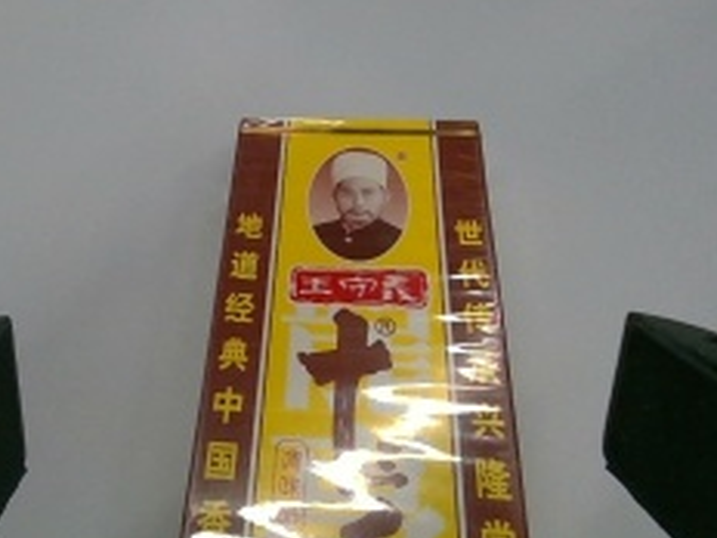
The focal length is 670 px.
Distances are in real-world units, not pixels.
<question>Give an estimate of the distance between pixel (227, 261) and pixel (424, 245).</question>
<answer>roughly 4.2 centimeters</answer>
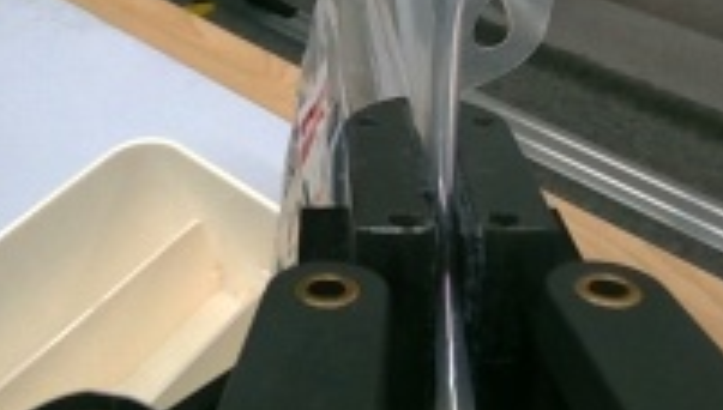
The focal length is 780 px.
<question>Give an estimate of the distance between pixel (131, 55) and pixel (562, 145).</question>
<answer>roughly 89.7 centimeters</answer>
